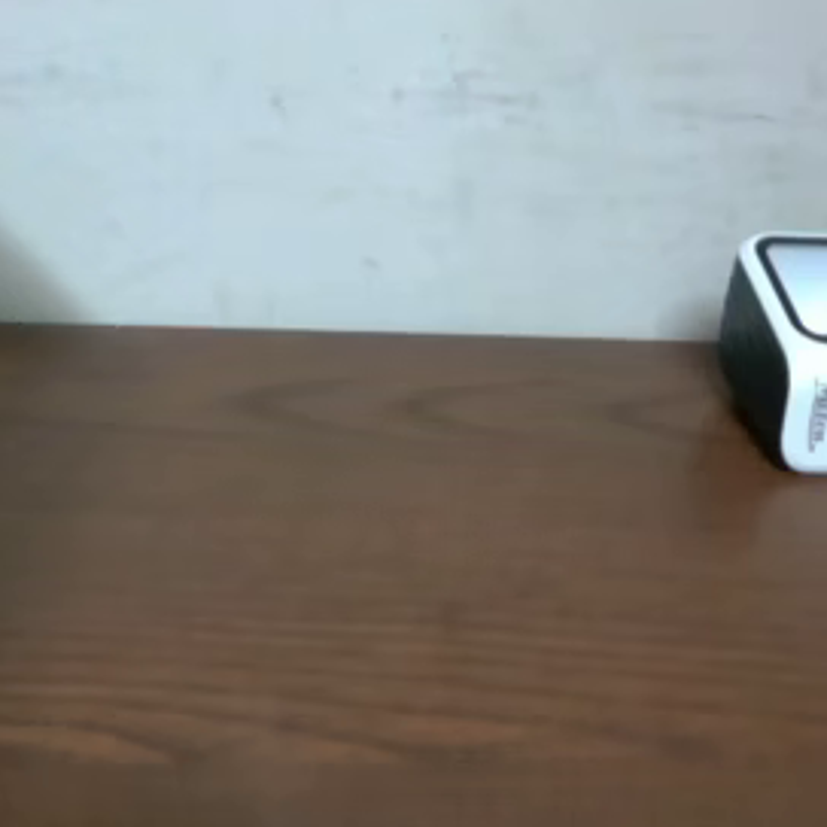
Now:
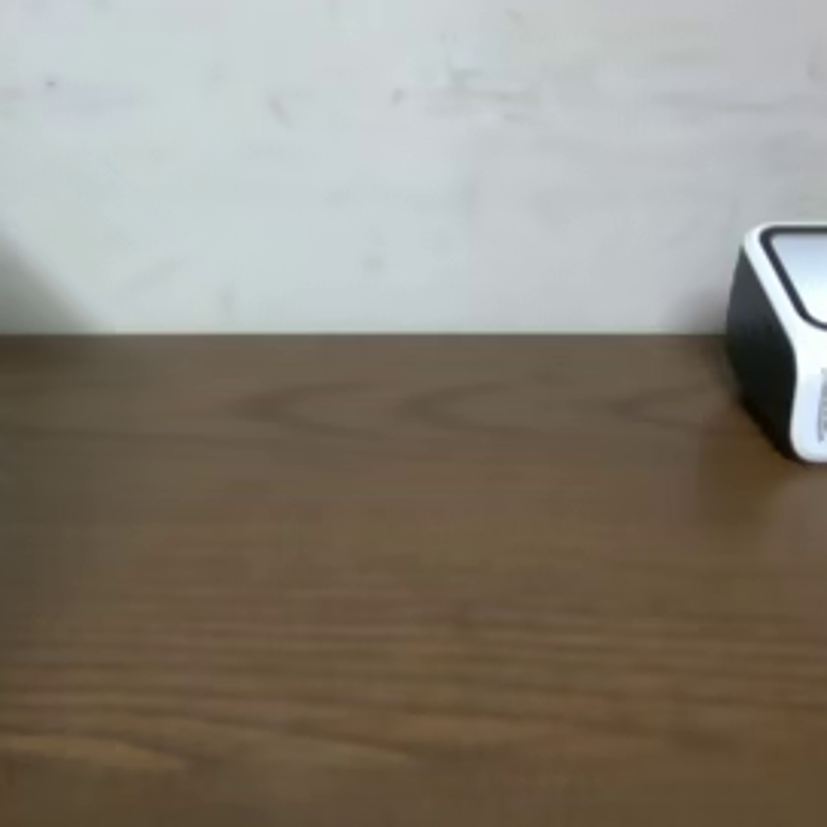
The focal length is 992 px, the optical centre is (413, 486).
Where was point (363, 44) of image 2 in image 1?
[365, 42]
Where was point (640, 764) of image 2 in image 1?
[625, 768]
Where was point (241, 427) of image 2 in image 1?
[234, 422]
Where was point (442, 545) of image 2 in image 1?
[432, 545]
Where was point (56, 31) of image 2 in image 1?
[57, 20]
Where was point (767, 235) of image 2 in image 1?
[763, 245]
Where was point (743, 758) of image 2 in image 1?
[728, 765]
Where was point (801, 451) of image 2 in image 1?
[791, 461]
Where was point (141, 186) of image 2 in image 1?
[139, 178]
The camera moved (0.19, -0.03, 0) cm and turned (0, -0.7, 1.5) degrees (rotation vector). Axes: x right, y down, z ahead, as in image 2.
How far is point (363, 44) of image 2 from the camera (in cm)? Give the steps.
In image 1: (365, 42)
Lens distortion: small
Corrected for the turn = (365, 42) rotated by (0, 0.7, -1.5) degrees = (366, 44)
Parallax in x = 366 - 363 = 3 px, too small to triangulate
Estimated depth ≈ 53.9 cm
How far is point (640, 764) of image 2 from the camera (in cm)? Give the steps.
In image 1: (625, 768)
Lens distortion: small
Corrected for the turn = (625, 768) rotated by (0, 0.7, -1.5) degrees = (645, 763)
Parallax in x = 645 - 640 = 5 px, too small to triangulate
Estimated depth ≈ 32.6 cm
